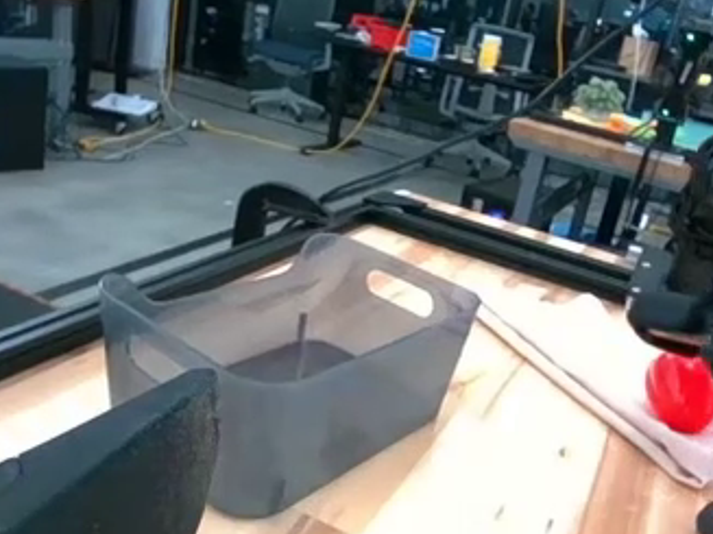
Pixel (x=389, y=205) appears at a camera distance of 33 inches.
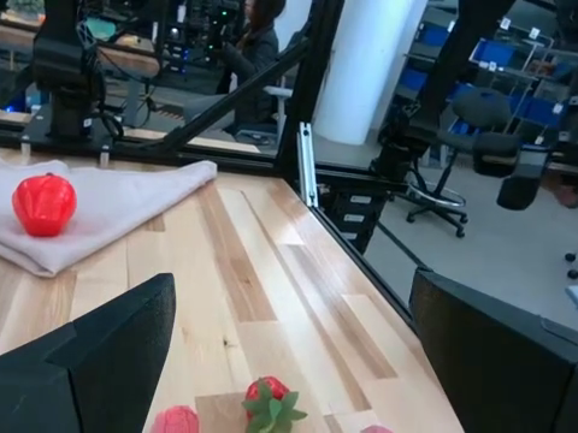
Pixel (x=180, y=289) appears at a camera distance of 14 inches.
